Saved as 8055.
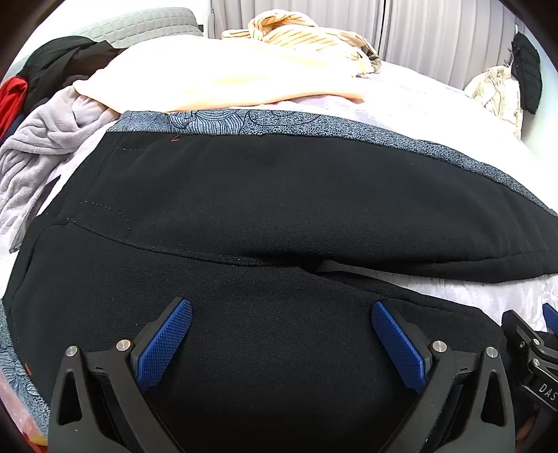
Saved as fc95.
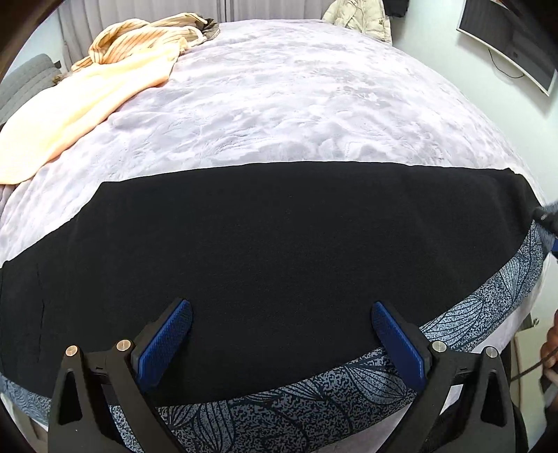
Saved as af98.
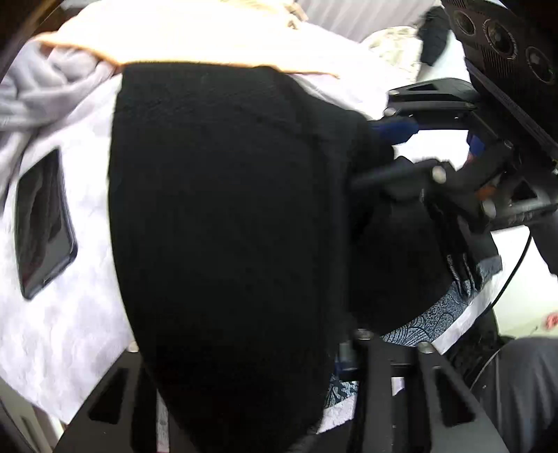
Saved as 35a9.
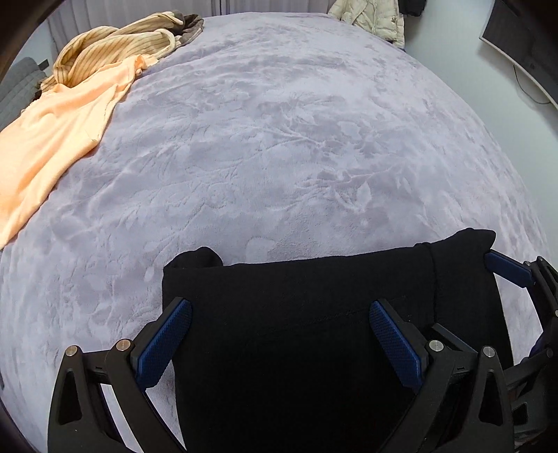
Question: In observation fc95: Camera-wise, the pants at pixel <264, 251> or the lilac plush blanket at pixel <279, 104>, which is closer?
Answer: I'd say the pants.

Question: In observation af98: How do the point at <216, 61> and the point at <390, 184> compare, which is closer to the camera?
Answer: The point at <390, 184> is nearer.

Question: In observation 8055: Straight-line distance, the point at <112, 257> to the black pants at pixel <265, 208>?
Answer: I'd say 11.1 cm.

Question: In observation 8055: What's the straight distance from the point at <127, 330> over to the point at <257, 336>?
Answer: Around 7.6 cm, point to point.

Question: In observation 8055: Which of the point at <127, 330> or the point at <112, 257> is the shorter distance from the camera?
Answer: Going with the point at <127, 330>.

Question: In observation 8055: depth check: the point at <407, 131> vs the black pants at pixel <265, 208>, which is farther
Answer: The point at <407, 131> is further away.

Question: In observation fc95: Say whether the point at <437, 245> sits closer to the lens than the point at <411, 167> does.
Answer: Yes.

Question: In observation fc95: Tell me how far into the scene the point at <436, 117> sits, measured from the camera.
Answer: Approximately 23.8 cm.

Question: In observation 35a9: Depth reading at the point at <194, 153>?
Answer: The depth is 22.1 cm.

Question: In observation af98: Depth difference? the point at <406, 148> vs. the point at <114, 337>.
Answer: Roughly 22.3 cm farther from the camera.

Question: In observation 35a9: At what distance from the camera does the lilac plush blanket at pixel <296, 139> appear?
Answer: Estimated at 23.0 cm.

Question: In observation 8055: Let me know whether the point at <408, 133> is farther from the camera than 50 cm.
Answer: No.

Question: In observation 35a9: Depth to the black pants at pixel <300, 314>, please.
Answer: The camera is 11.8 cm from the black pants at pixel <300, 314>.

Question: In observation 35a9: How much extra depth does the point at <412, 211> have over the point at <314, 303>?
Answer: The point at <412, 211> sits 7.4 cm further back.

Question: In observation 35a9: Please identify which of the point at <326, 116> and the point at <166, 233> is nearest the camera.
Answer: Looks like the point at <166, 233>.

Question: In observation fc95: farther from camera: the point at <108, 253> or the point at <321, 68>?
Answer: The point at <321, 68>, it's more distant.

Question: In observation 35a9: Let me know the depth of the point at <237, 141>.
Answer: Roughly 22.7 cm.

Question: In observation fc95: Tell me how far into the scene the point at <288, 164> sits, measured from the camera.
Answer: Somewhere near 14.7 cm.

